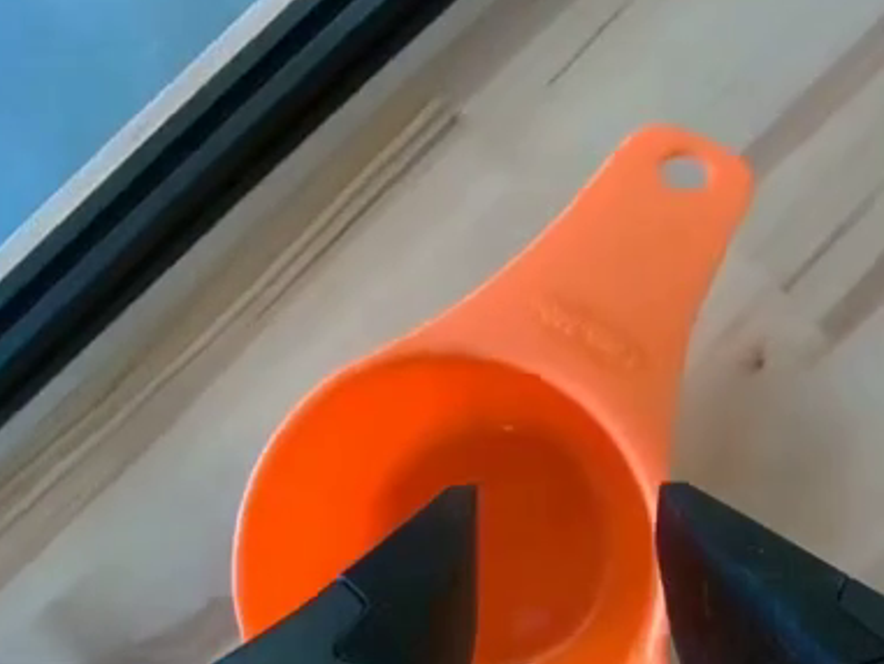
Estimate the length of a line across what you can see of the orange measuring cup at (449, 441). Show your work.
Physical size ≈ 7.1 cm
Endpoints: (288, 415), (664, 477)
Size in the image = √((664 - 288)² + (477 - 415)²) = 381 px
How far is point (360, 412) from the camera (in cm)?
15.3
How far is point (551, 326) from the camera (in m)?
0.137
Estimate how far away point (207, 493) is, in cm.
20.4
